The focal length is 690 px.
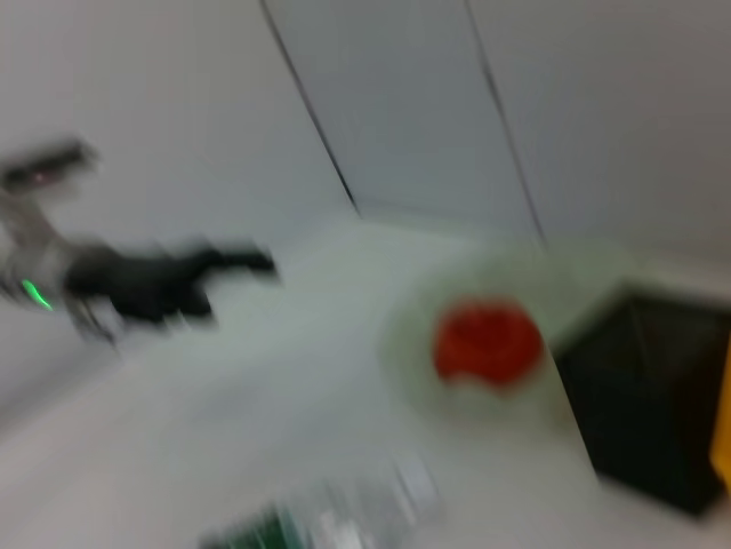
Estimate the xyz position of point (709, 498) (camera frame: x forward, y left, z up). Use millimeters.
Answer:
(385, -186, -122)

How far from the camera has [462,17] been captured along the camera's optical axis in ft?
2.09

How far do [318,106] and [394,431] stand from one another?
1.879ft

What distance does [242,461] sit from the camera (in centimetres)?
58.4

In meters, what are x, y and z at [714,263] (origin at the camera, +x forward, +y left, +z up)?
(0.568, -0.278, 0.010)

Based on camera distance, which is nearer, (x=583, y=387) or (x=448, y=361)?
(x=583, y=387)

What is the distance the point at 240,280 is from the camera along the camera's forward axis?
930 millimetres

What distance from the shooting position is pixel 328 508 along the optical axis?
495 millimetres

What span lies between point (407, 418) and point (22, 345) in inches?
22.43

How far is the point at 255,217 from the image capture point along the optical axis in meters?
1.00

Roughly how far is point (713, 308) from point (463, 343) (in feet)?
0.66

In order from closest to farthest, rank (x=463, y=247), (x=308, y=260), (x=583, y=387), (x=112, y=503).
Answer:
(x=583, y=387)
(x=112, y=503)
(x=463, y=247)
(x=308, y=260)

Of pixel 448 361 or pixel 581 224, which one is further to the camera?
pixel 581 224

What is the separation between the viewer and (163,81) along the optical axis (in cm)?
88.9

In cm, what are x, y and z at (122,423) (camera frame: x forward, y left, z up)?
(72.0, 25.9, -15.2)

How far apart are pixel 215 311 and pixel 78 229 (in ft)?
0.66

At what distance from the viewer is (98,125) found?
861mm

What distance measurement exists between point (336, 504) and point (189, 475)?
0.551ft

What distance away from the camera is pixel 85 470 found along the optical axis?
2.199 ft

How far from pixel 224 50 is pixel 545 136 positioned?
48.3cm

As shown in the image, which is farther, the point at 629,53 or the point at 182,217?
the point at 182,217

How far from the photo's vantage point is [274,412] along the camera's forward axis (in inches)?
24.86

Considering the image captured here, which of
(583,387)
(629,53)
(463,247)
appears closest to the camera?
(583,387)
